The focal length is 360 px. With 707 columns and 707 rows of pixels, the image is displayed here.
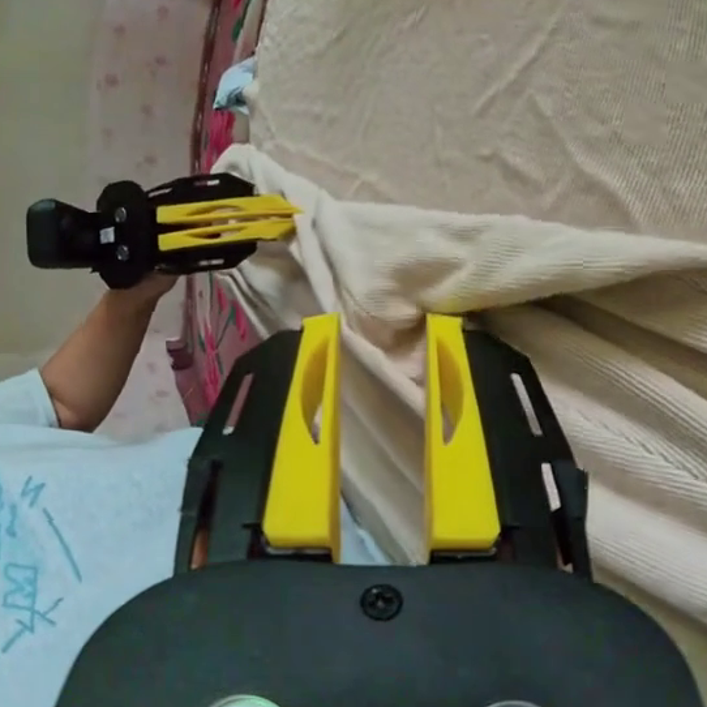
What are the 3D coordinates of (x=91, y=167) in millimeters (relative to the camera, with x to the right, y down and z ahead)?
(-1870, -1259, 1990)

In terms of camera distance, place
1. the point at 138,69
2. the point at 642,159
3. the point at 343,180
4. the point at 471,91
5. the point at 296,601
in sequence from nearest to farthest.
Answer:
the point at 296,601 → the point at 642,159 → the point at 471,91 → the point at 343,180 → the point at 138,69

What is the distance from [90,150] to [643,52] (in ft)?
9.684

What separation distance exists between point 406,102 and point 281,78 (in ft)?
1.103

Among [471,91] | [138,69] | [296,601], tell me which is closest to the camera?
[296,601]

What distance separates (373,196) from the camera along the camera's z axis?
318 millimetres

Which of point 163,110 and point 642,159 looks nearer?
point 642,159

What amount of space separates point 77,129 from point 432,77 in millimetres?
2777

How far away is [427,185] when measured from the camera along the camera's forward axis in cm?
26.0

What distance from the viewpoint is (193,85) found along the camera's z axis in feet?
6.507

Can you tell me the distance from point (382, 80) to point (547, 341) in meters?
0.276

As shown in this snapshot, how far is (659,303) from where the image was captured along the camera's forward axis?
0.417ft

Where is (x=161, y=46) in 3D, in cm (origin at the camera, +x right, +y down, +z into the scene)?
(-131.2, -197.7, 168.3)

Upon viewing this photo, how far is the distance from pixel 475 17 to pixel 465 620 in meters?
0.317

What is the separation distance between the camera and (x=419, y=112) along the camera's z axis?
0.250 metres

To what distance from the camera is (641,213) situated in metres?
0.135

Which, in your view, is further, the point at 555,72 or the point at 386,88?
the point at 386,88

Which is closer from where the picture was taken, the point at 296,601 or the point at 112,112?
the point at 296,601

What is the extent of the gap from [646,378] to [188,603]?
19.0 cm

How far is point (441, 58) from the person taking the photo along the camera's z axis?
21.7cm

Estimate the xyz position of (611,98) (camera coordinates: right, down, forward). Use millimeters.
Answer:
(134, -131, 131)

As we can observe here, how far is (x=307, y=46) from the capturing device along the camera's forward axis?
0.386m

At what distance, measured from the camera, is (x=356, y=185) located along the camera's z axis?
337mm
